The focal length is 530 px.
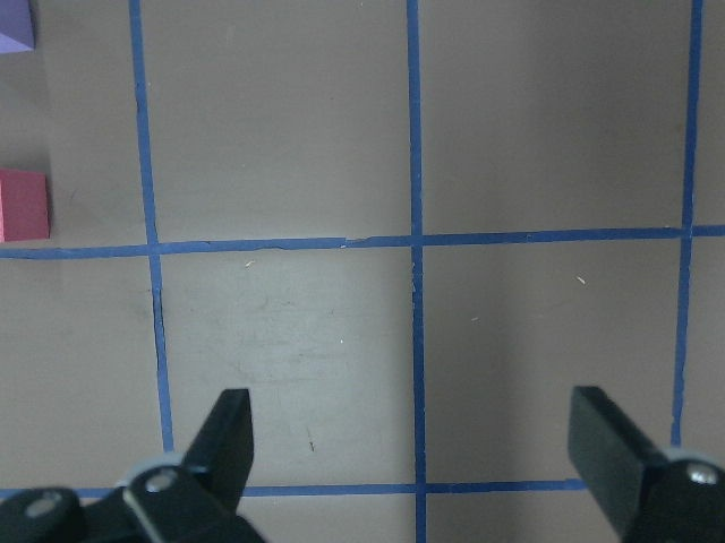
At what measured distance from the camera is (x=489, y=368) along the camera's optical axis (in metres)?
0.49

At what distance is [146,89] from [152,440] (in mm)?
327

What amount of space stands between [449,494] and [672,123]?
39.6 cm

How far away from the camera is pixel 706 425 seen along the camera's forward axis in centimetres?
49.6

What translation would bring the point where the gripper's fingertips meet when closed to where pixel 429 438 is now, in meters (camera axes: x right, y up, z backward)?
(0.043, -0.122, -0.344)

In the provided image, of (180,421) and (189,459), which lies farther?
(180,421)

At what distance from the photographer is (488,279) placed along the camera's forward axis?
18.99 inches

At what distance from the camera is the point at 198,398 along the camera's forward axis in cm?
50.3

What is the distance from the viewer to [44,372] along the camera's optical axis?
50.3 cm

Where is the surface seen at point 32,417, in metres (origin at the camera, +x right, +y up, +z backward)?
(-0.328, -0.143, -0.509)

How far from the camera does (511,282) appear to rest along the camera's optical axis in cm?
48.2

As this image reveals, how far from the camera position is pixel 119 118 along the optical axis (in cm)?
47.1

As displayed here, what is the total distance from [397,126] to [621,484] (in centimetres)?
39.4

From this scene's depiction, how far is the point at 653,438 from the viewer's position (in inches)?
19.64

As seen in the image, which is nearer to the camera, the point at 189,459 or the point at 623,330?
the point at 189,459

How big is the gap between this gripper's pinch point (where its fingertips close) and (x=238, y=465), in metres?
0.05

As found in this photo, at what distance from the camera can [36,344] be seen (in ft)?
1.64

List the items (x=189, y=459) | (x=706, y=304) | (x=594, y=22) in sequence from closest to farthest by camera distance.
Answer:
(x=189, y=459) → (x=594, y=22) → (x=706, y=304)

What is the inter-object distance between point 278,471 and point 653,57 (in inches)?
19.94

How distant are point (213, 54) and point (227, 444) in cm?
42.4

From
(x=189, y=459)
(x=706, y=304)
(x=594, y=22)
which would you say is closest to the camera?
(x=189, y=459)

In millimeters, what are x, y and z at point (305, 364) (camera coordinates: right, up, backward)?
(-63, -89, -497)

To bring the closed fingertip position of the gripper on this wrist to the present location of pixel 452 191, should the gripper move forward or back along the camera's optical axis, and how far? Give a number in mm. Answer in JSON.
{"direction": "forward", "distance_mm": 314}

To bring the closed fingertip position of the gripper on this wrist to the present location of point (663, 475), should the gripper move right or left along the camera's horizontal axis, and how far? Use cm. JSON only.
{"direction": "right", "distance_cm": 4.6}

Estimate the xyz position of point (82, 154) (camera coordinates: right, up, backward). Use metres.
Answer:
(-0.261, 0.104, -0.476)

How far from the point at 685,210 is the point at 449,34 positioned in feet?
0.86
